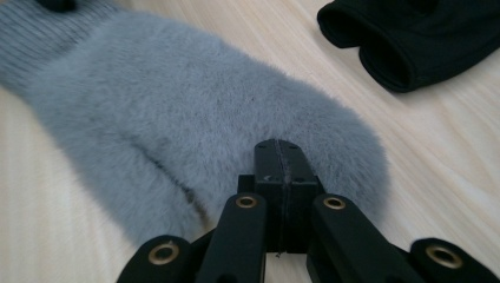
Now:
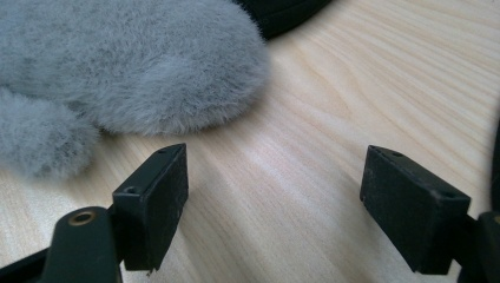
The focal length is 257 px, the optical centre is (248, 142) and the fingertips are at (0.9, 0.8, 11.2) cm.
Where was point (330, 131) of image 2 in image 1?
[471, 202]
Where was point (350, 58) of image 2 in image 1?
[499, 125]
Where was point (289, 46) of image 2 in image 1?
[433, 100]
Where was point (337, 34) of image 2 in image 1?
[486, 95]
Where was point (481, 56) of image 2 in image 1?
out of view
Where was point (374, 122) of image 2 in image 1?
out of view
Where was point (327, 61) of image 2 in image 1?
[472, 125]
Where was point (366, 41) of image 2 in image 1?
out of view
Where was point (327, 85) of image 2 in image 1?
[470, 151]
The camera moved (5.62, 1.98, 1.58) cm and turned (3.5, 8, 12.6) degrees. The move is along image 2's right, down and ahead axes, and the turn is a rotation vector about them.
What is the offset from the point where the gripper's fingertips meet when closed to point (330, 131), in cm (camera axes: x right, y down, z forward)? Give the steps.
In image 1: (471, 202)
Lens distortion: small
Corrected for the turn = (471, 202) rotated by (-3.5, -8, -12.6) degrees = (425, 170)
Parallax in x = 425 - 330 = 95 px
Pixels from centre = 425 - 248 = 177 px
Depth = (focal length * move right - pixels from centre * move ahead) / parallax = (257 * 5.62 - 177 * 1.58) / 95 = (1444.34 - 279.66) / 95 = 1164.68 / 95 = 12.3 cm
Right of the camera = (x - centre x) * depth / focal length = (330 - 248) * 12.3 / 257 = 3.9 cm
Down from the camera = (y - centre y) * depth / focal length = (131 - 142) * 12.3 / 257 = -0.5 cm
Offset = (right, down, depth) - fingertips = (3.9, -0.5, 12.3) - (0.9, 0.8, 11.2) = (3.0, -1.3, 1.1) cm
Between the fingers? maybe
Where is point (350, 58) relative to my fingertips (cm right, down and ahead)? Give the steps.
In image 1: (499, 125)
Lens distortion: small
Corrected for the turn = (499, 125) rotated by (-3.5, -8, -12.6) degrees = (429, 97)
Parallax in x = 429 - 350 = 79 px
Pixels from centre = 429 - 248 = 181 px
Depth = (focal length * move right - pixels from centre * move ahead) / parallax = (257 * 5.62 - 181 * 1.58) / 79 = (1444.34 - 285.98) / 79 = 1158.36 / 79 = 14.7 cm
Right of the camera = (x - centre x) * depth / focal length = (350 - 248) * 14.7 / 257 = 5.8 cm
Down from the camera = (y - centre y) * depth / focal length = (58 - 142) * 14.7 / 257 = -4.8 cm
Offset = (right, down, depth) - fingertips = (5.8, -4.8, 14.7) - (0.9, 0.8, 11.2) = (4.9, -5.6, 3.5) cm
Between the fingers? no
